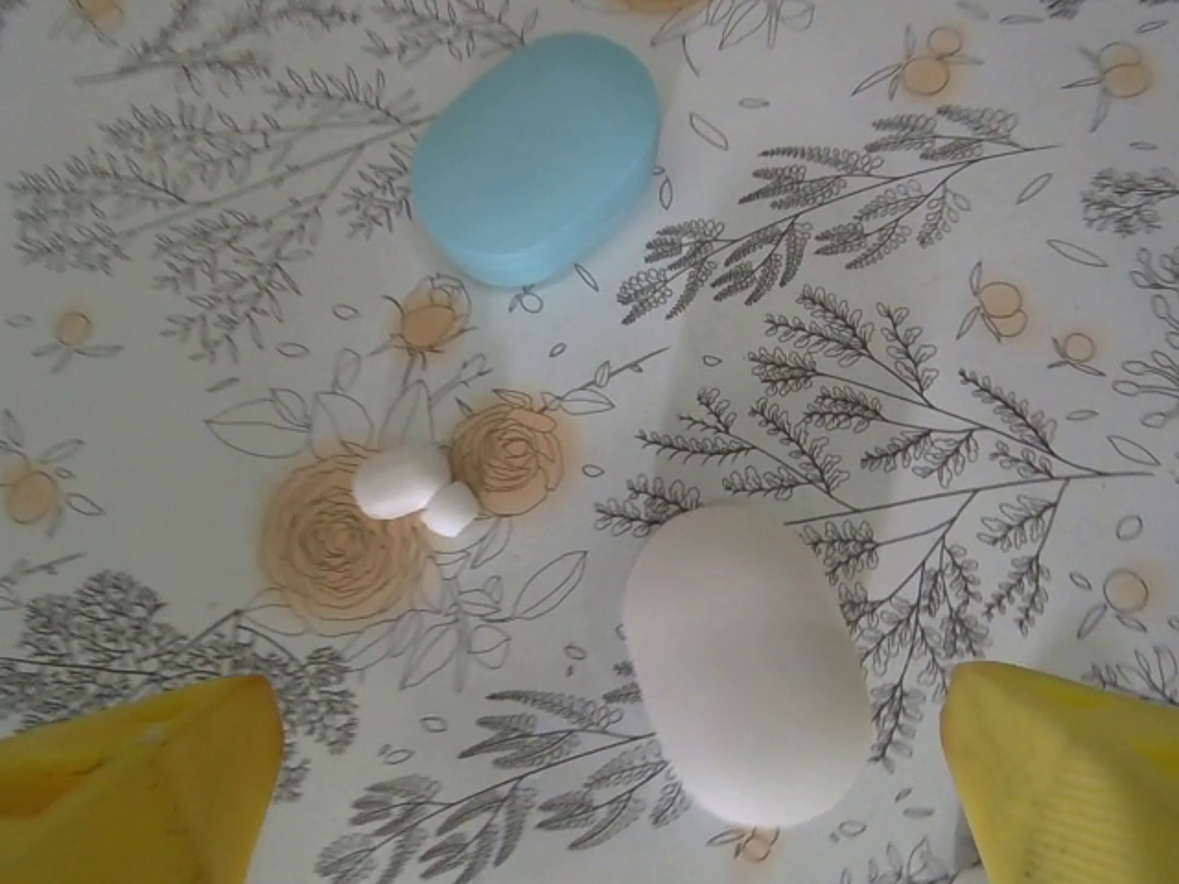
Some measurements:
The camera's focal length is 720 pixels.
Given the earbuds @ (420,488) and the matte case @ (743,663), the farther one from the lens is the earbuds.
Measured across, the blue case @ (535,157) comes to 2 inches.
The scene depth at the blue case @ (535,157) is 6 inches.
